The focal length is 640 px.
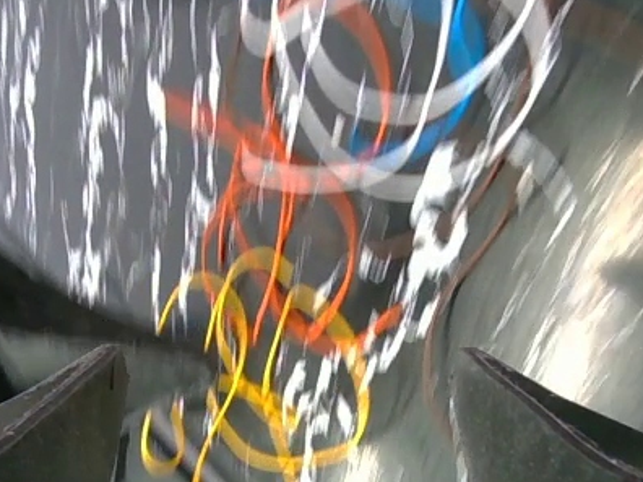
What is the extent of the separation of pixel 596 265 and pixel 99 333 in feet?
0.553

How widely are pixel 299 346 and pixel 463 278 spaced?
9.9cm

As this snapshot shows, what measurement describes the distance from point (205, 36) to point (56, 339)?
194mm

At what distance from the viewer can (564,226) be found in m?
0.204

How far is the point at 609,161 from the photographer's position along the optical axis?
193 mm

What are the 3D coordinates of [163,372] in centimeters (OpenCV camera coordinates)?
(-5.9, 4.9, 23.3)

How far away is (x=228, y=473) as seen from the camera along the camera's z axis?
1.163 ft

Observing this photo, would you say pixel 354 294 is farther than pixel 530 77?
Yes

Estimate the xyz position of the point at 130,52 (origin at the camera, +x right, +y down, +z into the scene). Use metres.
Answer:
(-0.121, -0.119, 0.405)

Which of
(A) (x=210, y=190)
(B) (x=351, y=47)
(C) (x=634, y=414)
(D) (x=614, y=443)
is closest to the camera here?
(D) (x=614, y=443)

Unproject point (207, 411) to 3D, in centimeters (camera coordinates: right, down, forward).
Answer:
(-6.7, 10.0, 36.6)

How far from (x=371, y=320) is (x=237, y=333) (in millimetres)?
98

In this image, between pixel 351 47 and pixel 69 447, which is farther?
pixel 351 47

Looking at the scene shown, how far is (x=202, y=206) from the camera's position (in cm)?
35.6

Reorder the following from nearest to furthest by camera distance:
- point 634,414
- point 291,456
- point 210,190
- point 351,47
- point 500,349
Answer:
point 634,414 → point 500,349 → point 351,47 → point 291,456 → point 210,190

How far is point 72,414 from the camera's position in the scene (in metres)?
0.107

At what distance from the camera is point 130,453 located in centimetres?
43.9

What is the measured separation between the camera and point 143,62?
39.3 cm

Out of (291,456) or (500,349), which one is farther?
(291,456)

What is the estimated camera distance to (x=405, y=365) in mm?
255

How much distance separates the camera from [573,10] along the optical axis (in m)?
0.199

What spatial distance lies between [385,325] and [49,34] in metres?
0.393

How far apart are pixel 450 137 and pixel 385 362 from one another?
0.309 ft
